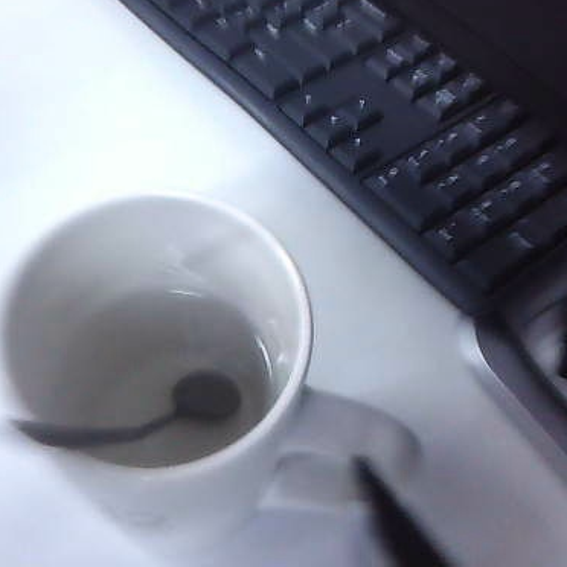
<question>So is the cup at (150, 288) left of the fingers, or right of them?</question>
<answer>left</answer>
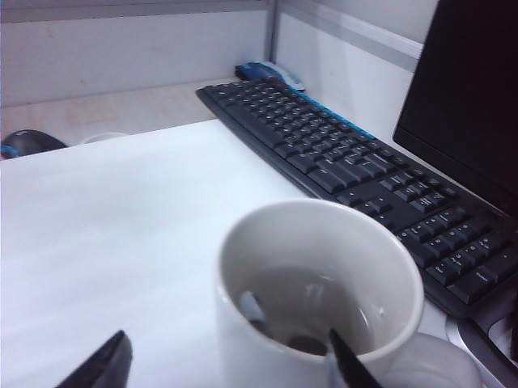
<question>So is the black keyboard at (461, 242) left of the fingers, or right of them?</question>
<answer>right</answer>
